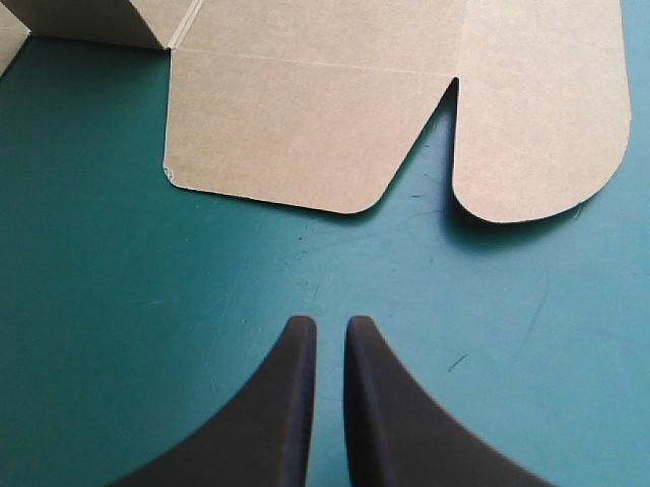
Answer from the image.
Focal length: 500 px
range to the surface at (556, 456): 8 in
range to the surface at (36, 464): 8 in
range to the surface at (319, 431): 8 in
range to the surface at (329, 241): 10 in
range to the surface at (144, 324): 9 in
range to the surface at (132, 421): 8 in
